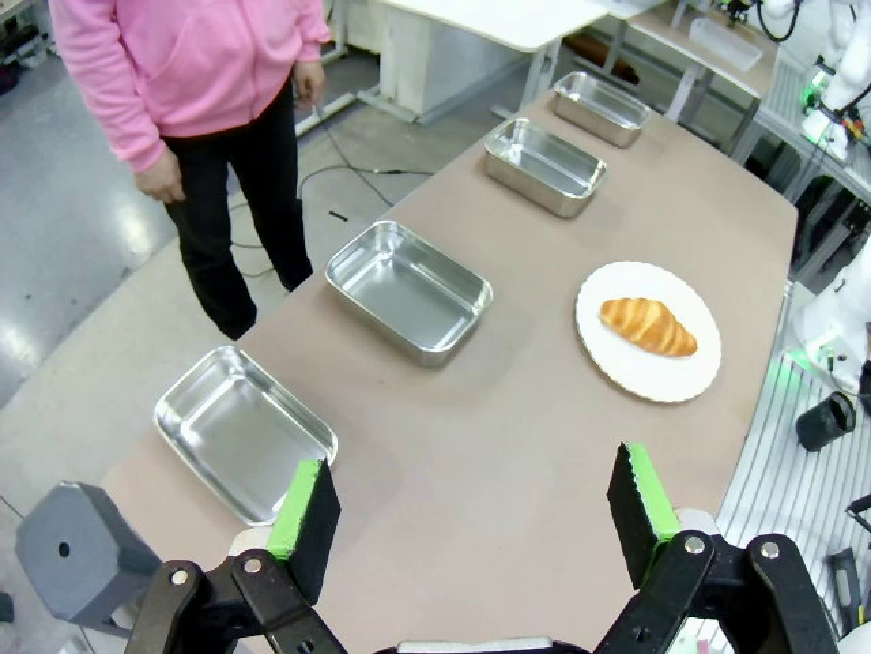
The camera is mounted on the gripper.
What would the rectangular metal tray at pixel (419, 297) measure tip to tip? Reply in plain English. From one end to the other, the rectangular metal tray at pixel (419, 297) is roughly 18.6 cm.
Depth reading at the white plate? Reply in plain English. From the viewpoint of this photo, the white plate is 59.7 cm away.
